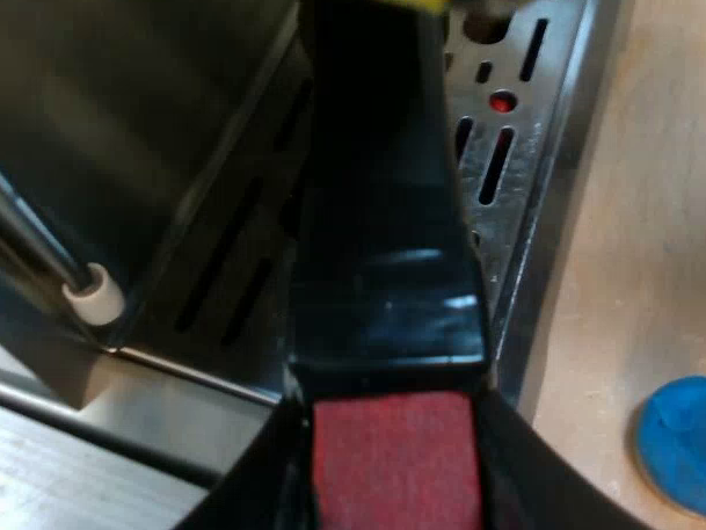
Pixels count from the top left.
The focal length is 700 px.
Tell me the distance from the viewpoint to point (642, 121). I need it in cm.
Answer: 33.8 centimeters
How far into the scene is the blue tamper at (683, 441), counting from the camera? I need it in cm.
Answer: 24.0 centimeters
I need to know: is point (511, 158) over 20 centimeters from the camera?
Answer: Yes
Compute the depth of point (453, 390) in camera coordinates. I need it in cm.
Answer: 8.7 centimeters
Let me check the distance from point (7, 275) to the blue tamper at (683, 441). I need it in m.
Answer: 0.217 meters
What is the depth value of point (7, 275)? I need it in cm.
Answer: 17.8 centimeters
